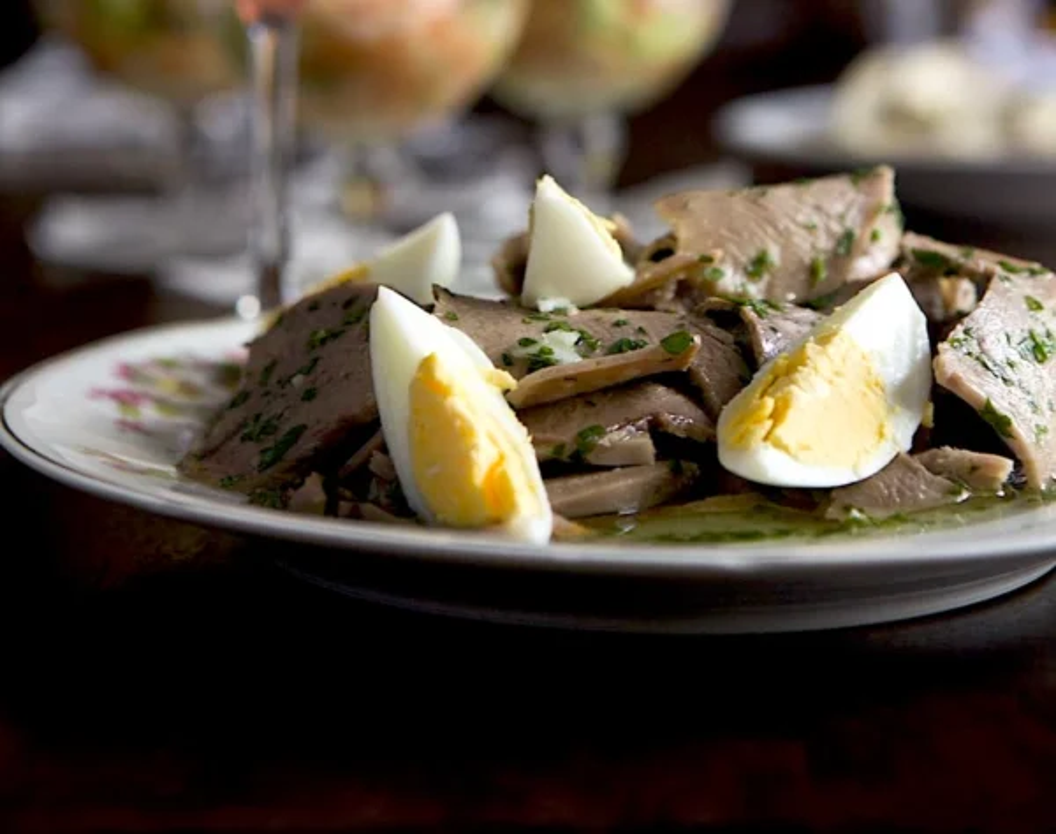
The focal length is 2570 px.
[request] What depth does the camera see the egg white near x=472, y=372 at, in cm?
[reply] 49.5 cm
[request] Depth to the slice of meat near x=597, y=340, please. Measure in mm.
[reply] 522 mm
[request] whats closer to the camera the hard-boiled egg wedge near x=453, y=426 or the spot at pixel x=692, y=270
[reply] the hard-boiled egg wedge near x=453, y=426
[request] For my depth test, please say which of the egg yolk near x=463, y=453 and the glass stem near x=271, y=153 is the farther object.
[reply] the glass stem
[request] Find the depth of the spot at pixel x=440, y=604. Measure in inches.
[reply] 18.9 in
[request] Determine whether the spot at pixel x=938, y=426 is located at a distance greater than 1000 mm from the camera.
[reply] no
